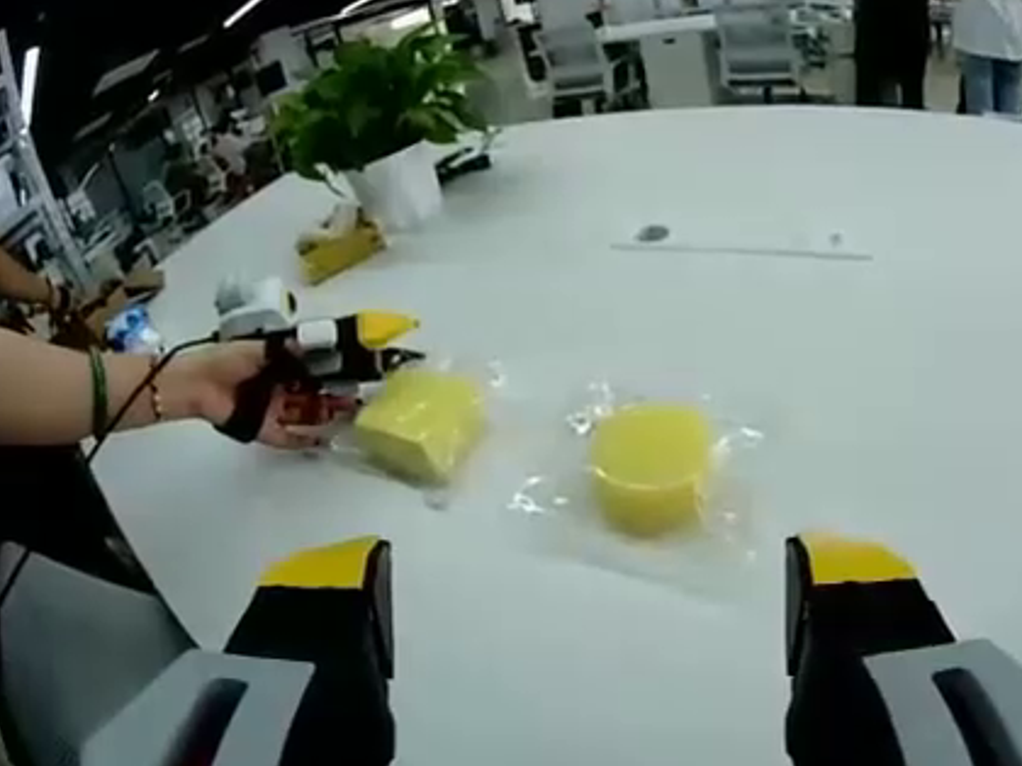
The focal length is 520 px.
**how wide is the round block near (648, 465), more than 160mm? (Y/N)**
N

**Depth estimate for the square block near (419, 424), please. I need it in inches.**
14.2in or so.

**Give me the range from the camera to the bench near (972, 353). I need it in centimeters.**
Its depth is about 33.1cm.

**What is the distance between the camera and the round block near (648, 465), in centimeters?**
It's 29.2cm away.

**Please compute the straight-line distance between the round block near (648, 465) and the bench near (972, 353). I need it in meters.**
I'd say 0.286m.

